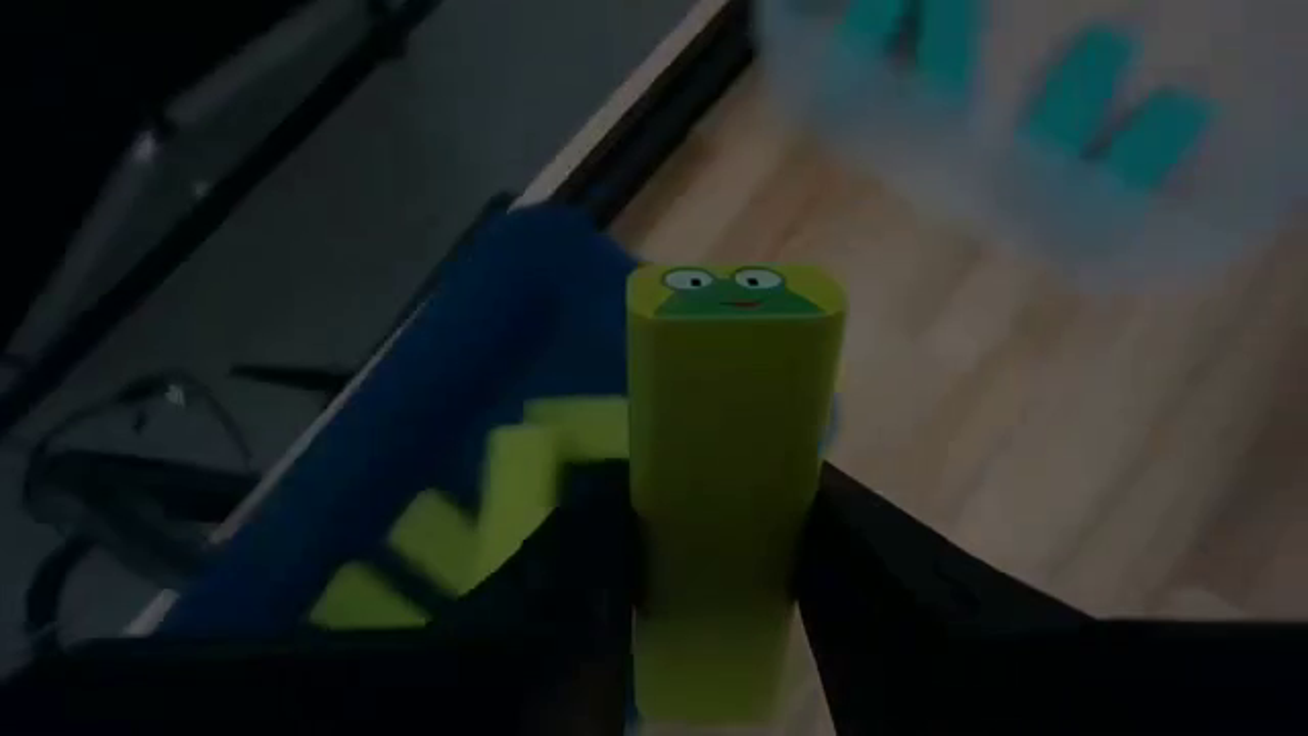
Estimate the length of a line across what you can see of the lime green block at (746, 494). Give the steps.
Physical size ≈ 2.4 cm
Opposite edges: (630, 494), (814, 494)
Size in the image = 814 - 630 = 184 px
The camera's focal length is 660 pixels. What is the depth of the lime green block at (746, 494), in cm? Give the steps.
Distance = focal length * physical size / size in the image = 660 * 2.4 / 184 = 8.6 cm
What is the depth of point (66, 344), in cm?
136.1
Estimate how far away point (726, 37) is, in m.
0.295
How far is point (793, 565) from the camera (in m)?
0.093
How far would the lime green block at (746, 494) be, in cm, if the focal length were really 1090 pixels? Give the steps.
Distance = focal length * physical size / size in the image = 1090 * 2.4 / 184 = 14.2 cm
